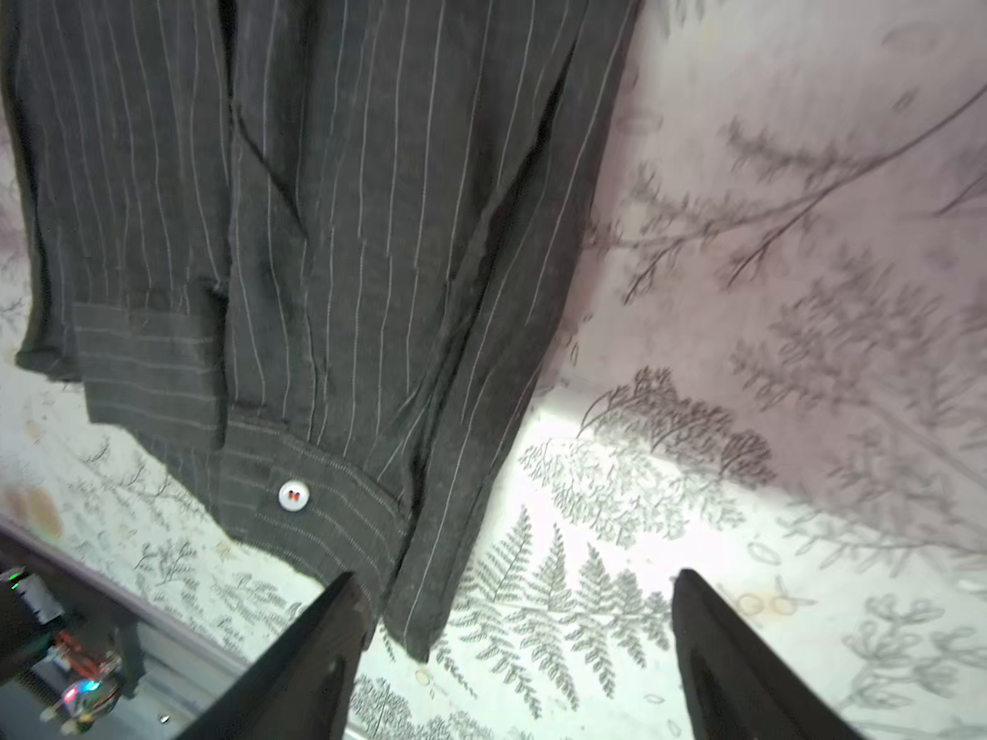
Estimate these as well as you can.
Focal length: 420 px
Is the cloth located at (309,180) to be moved right or left in the image to line up with the gripper, which stays still? Answer: right
Toward the button located at (292,494) in the image: is the cloth located at (309,180) moved up or down? Answer: down
Spatially speaking, is the button located at (292,494) on the right-hand side of the gripper? Reply YES or NO. Answer: NO
